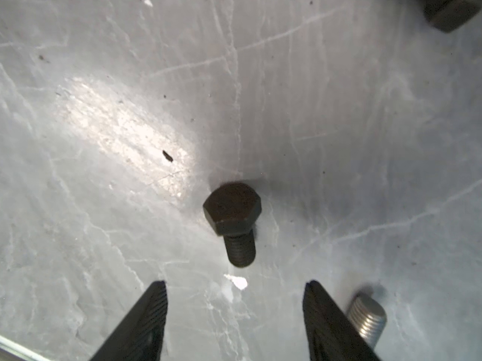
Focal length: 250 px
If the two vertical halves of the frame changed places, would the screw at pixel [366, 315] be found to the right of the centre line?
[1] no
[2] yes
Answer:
1
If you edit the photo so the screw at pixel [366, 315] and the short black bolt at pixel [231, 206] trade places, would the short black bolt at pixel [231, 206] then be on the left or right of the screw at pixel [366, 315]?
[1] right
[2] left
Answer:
1
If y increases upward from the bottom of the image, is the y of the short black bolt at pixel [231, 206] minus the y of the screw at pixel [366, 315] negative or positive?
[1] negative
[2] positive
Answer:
2
